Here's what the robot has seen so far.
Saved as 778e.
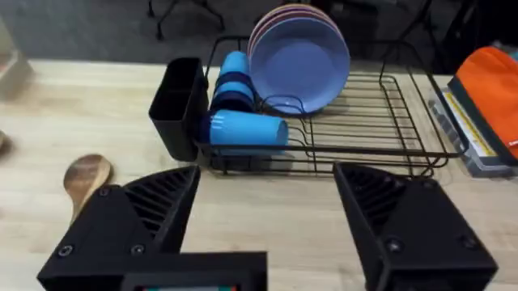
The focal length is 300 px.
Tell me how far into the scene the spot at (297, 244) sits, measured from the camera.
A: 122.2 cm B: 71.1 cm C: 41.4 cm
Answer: C
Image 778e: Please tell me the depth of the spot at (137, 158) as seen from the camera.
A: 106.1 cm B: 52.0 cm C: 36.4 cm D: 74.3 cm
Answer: B
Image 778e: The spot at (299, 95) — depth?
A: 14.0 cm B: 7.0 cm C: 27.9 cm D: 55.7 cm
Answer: D
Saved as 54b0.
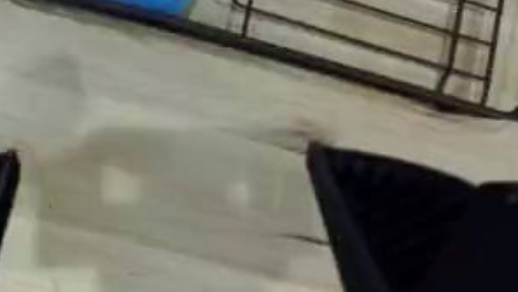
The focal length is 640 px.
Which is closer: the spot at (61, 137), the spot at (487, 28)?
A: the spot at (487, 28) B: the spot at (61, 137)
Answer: B
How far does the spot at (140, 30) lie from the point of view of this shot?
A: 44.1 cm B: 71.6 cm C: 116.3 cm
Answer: A
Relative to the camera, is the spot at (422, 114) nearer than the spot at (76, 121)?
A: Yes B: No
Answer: B
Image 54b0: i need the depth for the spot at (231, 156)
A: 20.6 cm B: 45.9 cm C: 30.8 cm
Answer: B
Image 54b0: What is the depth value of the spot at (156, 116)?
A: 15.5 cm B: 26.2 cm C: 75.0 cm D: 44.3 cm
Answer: D
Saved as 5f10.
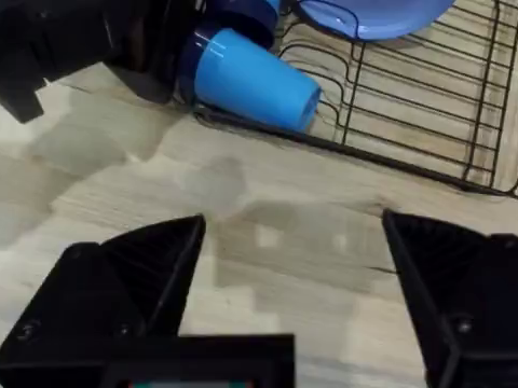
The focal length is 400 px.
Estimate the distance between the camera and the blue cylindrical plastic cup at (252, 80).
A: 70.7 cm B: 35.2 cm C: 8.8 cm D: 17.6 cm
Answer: B
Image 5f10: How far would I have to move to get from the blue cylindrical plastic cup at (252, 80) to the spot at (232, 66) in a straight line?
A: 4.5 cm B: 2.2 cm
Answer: B
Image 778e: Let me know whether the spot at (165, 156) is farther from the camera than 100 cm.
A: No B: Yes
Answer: A
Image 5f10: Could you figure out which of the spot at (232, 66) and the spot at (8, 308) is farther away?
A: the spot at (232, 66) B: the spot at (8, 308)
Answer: B
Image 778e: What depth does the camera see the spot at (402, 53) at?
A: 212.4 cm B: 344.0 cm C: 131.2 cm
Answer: A
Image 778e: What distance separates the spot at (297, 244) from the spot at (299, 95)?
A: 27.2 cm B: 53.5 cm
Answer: A
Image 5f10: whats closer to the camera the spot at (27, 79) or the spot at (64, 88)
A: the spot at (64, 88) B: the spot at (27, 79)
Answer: B
